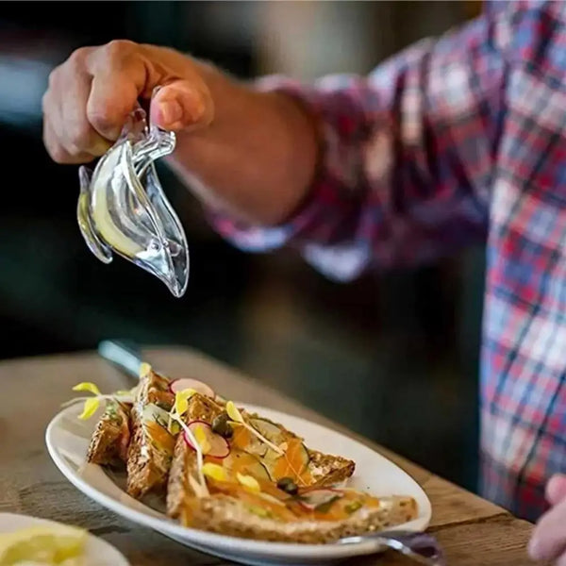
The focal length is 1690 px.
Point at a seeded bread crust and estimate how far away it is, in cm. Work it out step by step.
Position in the image: (291, 532)
Endpoints: (180, 519), (412, 519)
Size in the image = 412 - 180 = 232 px
Actual size ≈ 12.2 cm
Depth = focal length * actual size / size in the image = 1690 * 12.2 / 232 = 88.9 cm
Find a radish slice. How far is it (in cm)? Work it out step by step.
Position in the image: (192, 386)
Endpoints: (170, 383), (213, 391)
Size in the image = sqrt((213 - 170)^2 + (391 - 383)^2) = 44 px
Actual size ≈ 2.7 cm
Depth = focal length * actual size / size in the image = 1690 * 2.7 / 44 = 103.7 cm
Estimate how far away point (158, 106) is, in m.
1.073
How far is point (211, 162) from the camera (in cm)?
137.3
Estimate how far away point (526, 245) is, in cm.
135.8
